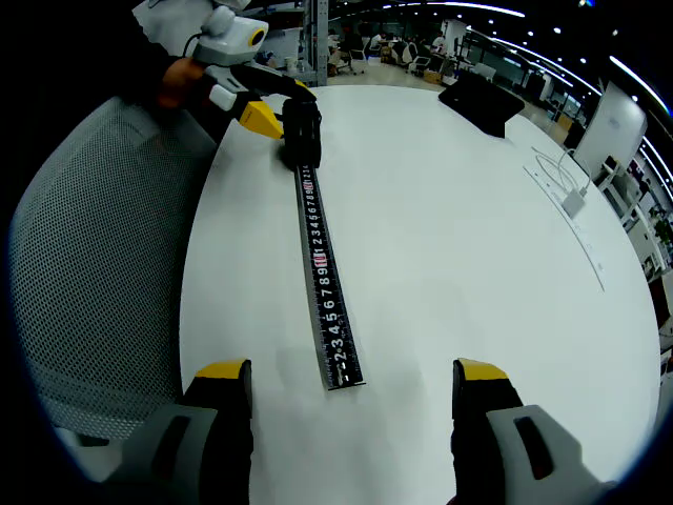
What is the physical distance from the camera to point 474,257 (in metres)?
0.204

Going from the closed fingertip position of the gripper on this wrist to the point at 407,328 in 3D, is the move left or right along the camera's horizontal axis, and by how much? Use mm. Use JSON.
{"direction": "right", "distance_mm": 45}

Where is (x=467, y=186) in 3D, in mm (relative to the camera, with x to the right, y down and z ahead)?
(169, -99, 264)

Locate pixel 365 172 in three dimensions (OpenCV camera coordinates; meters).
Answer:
(0.026, -0.109, 0.266)

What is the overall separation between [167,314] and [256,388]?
0.406ft

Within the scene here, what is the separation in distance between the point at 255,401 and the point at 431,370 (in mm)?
136

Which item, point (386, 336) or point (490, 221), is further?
point (490, 221)

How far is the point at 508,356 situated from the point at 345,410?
15.1 centimetres

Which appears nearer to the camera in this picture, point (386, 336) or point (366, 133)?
point (386, 336)

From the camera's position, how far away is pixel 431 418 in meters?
0.127

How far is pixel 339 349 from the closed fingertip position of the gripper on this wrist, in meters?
0.021

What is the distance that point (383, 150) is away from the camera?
0.298 meters

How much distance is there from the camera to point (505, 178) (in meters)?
0.290

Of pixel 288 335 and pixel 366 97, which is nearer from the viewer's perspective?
pixel 288 335

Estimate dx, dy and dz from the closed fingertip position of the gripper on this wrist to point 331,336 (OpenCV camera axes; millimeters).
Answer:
(-13, -7, 25)

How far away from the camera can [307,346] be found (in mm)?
157

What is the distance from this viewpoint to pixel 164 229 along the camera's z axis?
19.9cm

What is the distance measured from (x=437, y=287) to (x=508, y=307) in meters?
0.083

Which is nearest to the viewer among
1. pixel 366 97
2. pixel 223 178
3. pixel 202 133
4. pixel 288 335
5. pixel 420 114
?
pixel 288 335

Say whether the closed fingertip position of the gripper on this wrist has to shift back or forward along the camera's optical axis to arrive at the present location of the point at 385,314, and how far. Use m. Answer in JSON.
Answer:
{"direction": "forward", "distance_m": 0.047}

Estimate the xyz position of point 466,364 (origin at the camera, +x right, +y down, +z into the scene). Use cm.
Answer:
(5.6, 4.9, 8.3)

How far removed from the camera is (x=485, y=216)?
0.776ft

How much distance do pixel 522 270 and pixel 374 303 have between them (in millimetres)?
180

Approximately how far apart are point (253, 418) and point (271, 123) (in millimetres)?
253

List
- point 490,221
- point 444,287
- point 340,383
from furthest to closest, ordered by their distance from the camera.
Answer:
1. point 490,221
2. point 444,287
3. point 340,383

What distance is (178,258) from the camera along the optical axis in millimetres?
213

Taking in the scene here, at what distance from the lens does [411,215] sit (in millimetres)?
230
